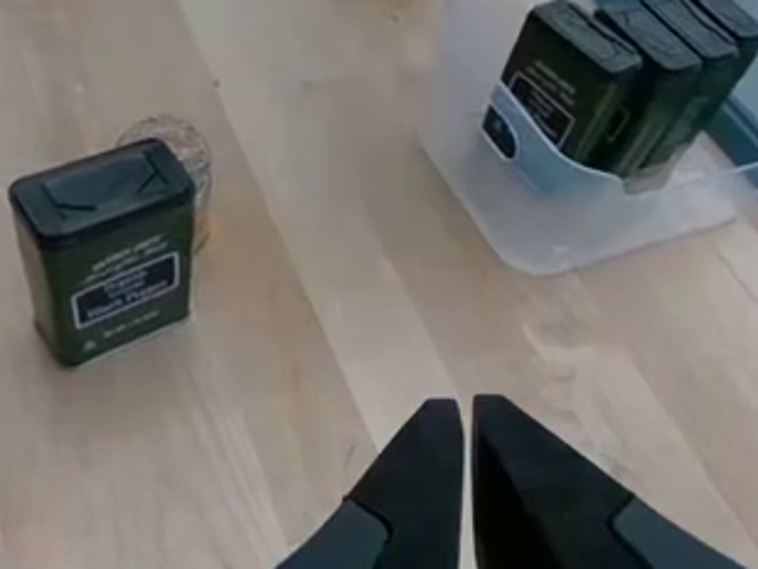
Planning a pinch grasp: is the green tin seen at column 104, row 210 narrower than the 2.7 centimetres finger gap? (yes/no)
no

